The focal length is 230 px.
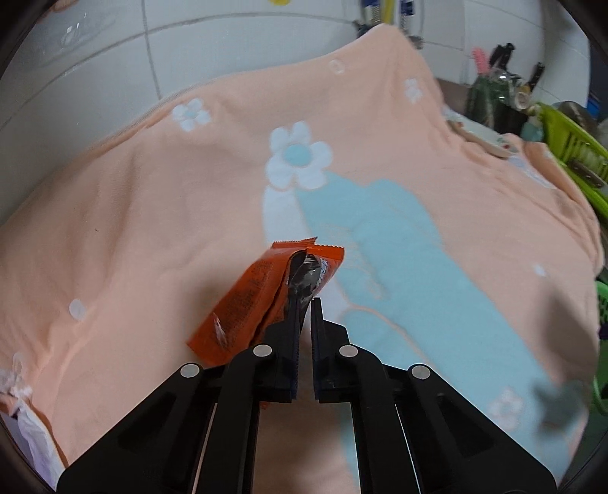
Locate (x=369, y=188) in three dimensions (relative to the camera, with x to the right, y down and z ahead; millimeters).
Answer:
(78, -68, 269)

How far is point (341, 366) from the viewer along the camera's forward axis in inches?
2.92

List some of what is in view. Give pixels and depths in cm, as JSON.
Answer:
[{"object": "orange wrapper", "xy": [247, 300], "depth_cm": 13.3}]

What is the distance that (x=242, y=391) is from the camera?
0.191 ft

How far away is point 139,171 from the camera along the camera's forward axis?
0.158 metres

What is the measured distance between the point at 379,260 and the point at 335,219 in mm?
64

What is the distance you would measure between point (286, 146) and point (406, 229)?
6.63 inches

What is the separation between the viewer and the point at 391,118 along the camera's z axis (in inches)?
12.49

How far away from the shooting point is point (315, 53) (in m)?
0.262

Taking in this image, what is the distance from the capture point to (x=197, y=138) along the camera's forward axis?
0.184 meters

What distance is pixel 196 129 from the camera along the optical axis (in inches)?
7.13

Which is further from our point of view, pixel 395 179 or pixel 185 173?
pixel 395 179

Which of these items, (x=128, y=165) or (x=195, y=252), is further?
(x=195, y=252)

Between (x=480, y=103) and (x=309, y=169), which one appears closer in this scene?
(x=309, y=169)

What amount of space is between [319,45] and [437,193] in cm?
27.8

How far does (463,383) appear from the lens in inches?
4.60

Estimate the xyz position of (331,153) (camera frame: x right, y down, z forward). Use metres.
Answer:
(0.036, -0.126, 0.303)

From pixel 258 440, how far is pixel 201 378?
0.292 feet
